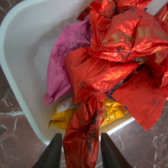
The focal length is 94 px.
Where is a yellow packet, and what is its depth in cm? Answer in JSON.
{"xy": [112, 113], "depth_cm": 12.1}
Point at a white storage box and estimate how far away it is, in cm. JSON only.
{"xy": [15, 48], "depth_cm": 10.4}
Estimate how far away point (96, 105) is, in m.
0.092
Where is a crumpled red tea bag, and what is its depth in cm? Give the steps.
Pixel: (82, 120)
Edges: (66, 128), (98, 133)
Size in the image = sqrt((98 - 66)^2 + (133 - 128)^2) = 32 px
Real size ≈ 3.0 cm
Depth = focal length * real size / size in the image = 94 * 3.0 / 32 = 8.8 cm
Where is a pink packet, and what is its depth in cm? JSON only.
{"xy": [62, 61], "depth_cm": 12.1}
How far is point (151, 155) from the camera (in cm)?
22.1
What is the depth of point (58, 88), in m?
0.115
